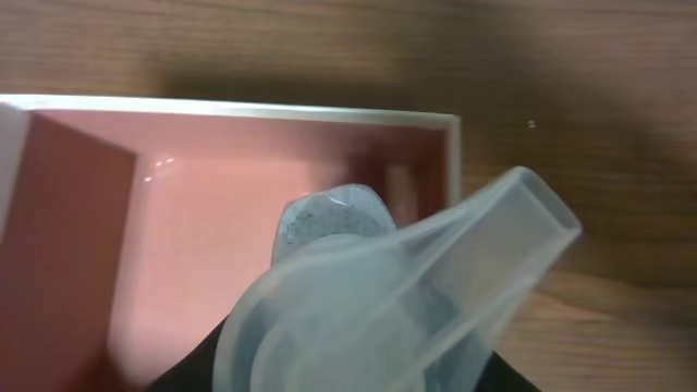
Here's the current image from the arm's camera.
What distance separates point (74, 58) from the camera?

25.1 cm

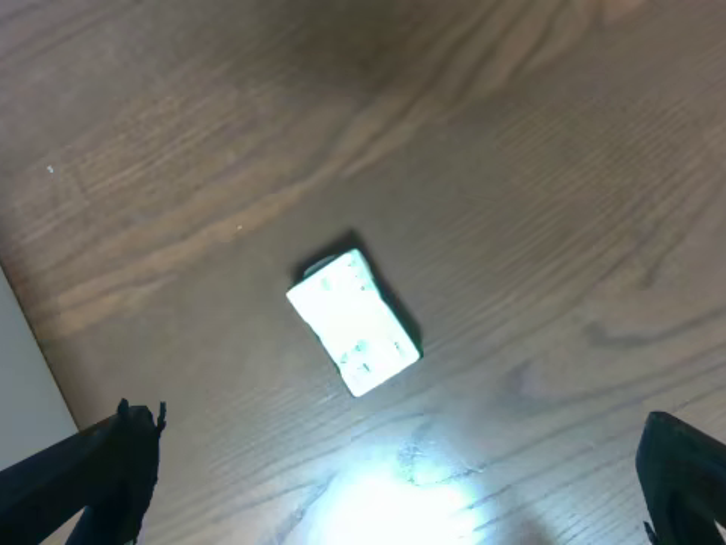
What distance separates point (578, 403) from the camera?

34.3 cm

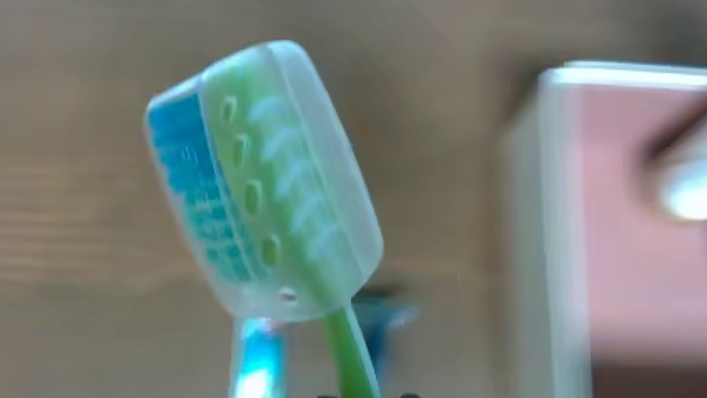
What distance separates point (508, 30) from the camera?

39.1 cm

